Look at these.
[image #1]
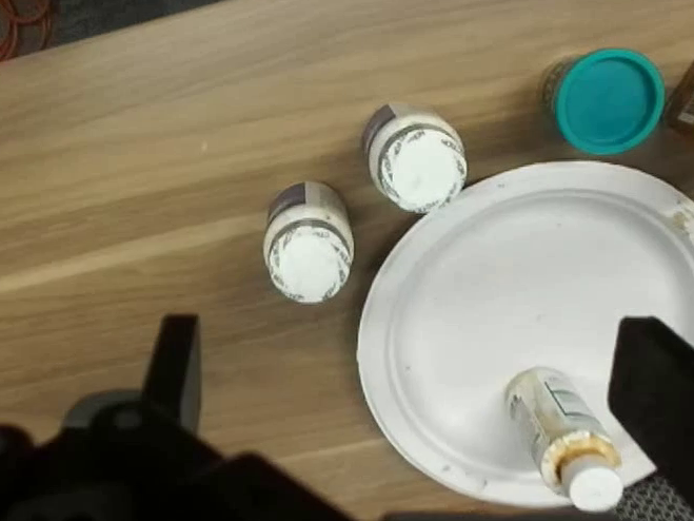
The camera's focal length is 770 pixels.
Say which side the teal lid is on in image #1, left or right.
Right
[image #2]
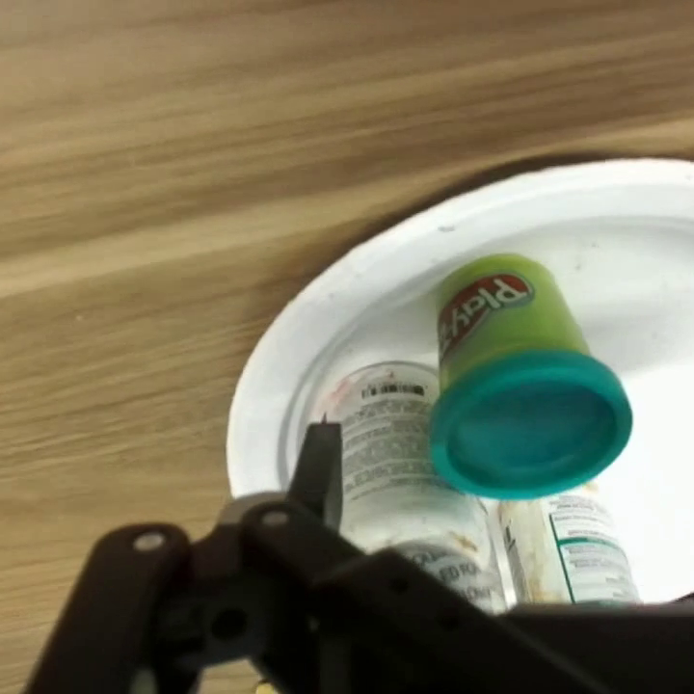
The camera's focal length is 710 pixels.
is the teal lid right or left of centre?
Right
